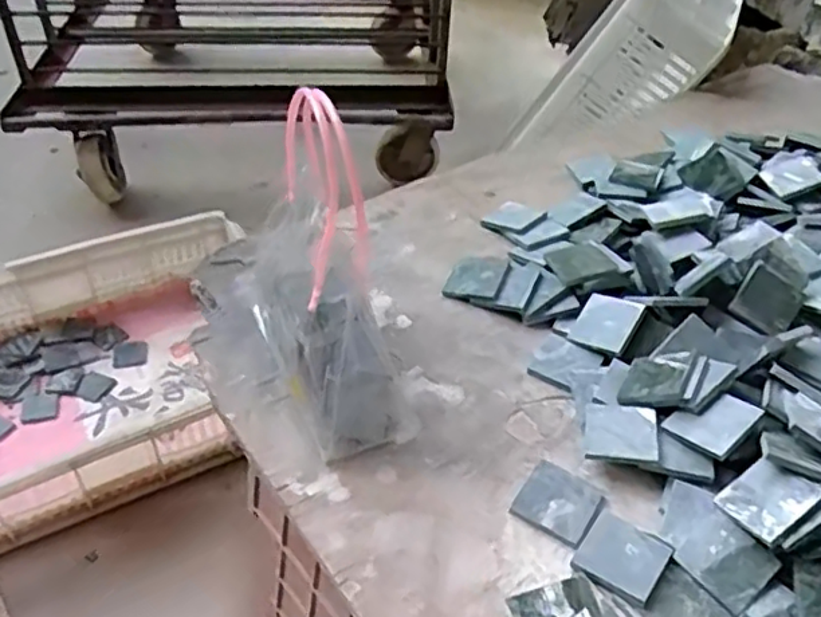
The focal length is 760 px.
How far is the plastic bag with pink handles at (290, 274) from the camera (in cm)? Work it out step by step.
Edge pixels: (297, 89), (379, 447)
Real size ≈ 26.0 cm
Apparent size = √((379 − 297)² + (447 − 89)²) = 367 px
Distance from the camera = focal length × real size / apparent size = 760 × 26.0 / 367 = 53.8 cm
